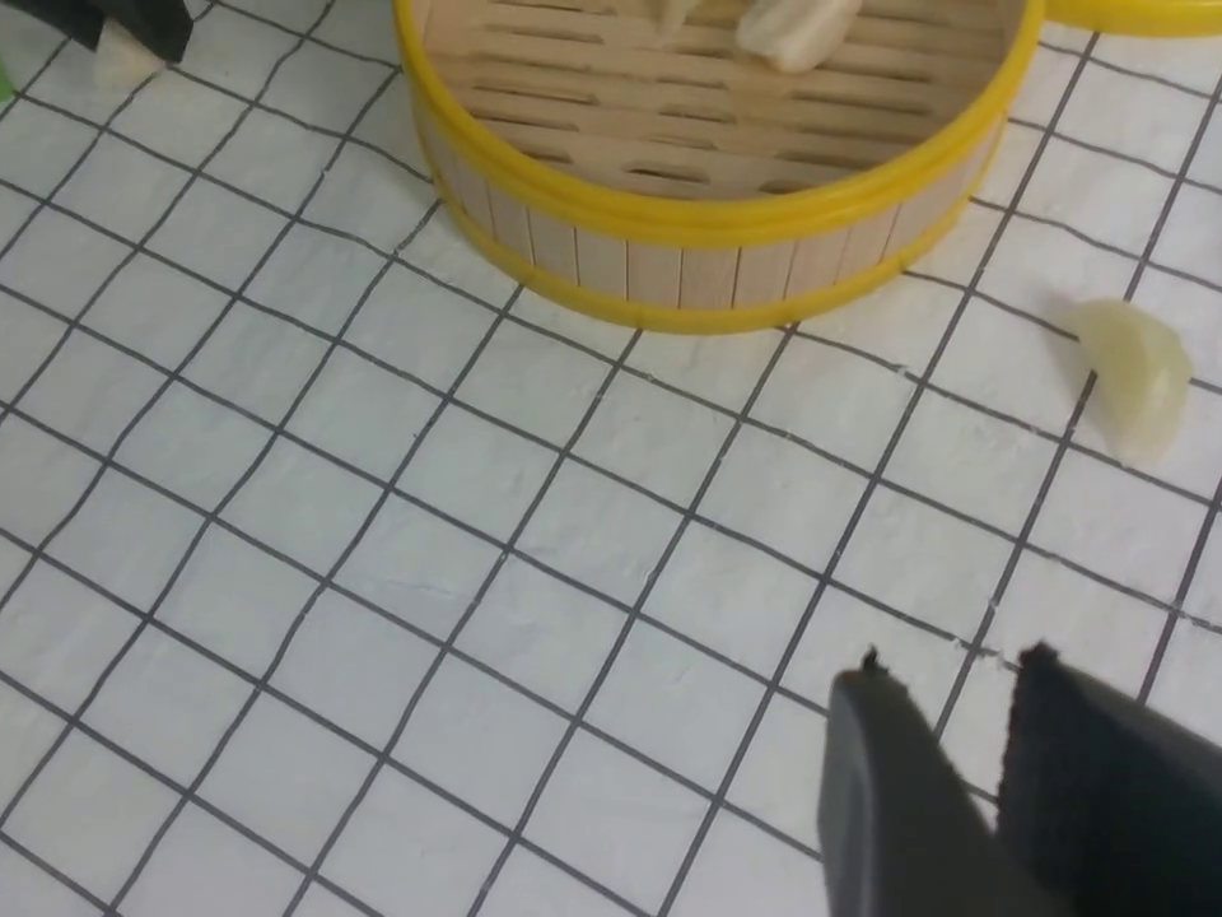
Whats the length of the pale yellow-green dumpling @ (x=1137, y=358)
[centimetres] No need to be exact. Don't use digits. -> five centimetres
